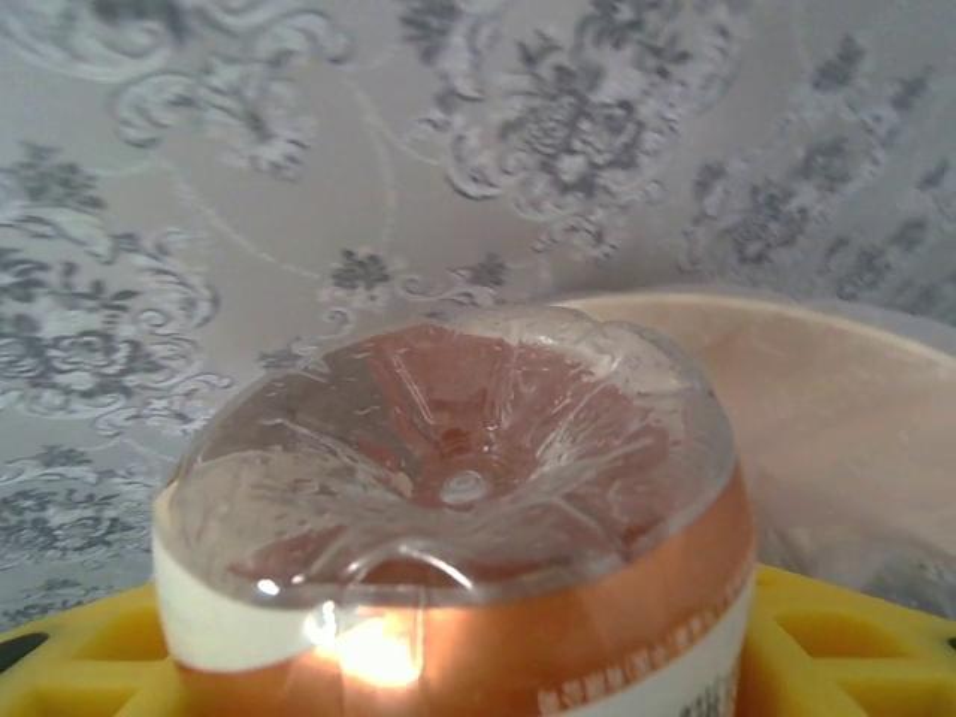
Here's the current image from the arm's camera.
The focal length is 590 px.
- What do the fingertips have to move, sideways, up/down and forward/back, to reach the bin at 837,375? A rough figure will do.
- right by 88 mm, up by 3 mm, forward by 65 mm
